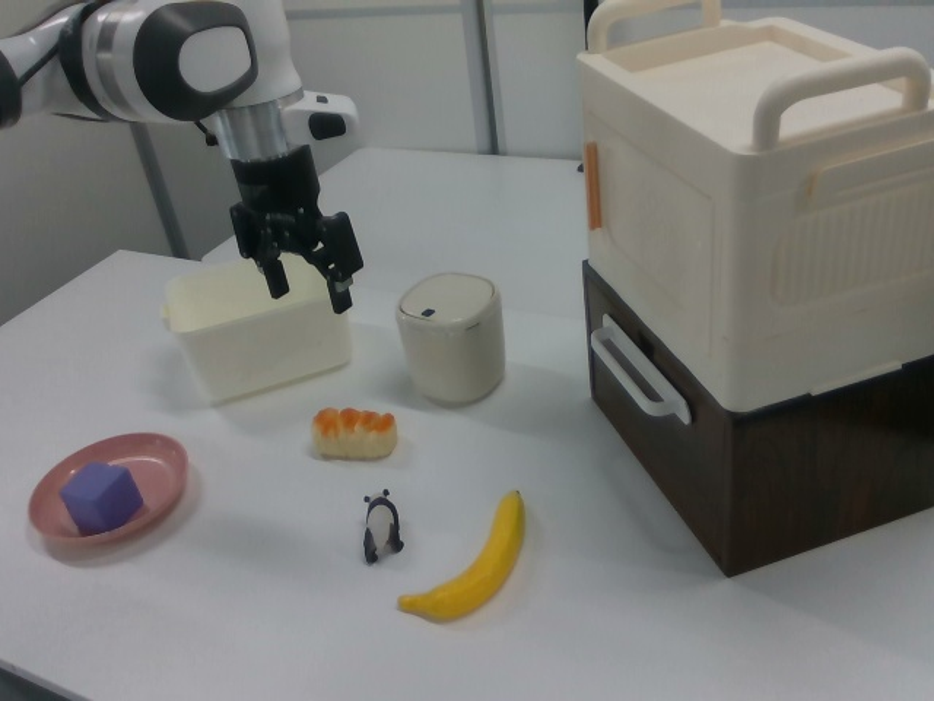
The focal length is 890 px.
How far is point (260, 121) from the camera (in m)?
0.776
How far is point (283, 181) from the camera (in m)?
0.813
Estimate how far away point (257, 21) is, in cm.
74.1
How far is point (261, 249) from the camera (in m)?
0.890
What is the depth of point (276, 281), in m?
0.930
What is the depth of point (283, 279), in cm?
93.8
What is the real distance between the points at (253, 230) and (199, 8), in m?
0.262
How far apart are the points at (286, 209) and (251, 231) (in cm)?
10.0
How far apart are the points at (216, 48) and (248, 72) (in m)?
0.036
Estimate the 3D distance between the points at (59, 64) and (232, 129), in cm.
14.4
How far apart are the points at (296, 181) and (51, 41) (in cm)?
22.6
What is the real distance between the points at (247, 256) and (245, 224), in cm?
3.9
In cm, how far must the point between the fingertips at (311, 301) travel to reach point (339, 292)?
5.8
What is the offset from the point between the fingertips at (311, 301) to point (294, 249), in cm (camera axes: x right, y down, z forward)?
-0.9, -4.9, -4.7
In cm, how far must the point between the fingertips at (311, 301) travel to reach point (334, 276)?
7.1
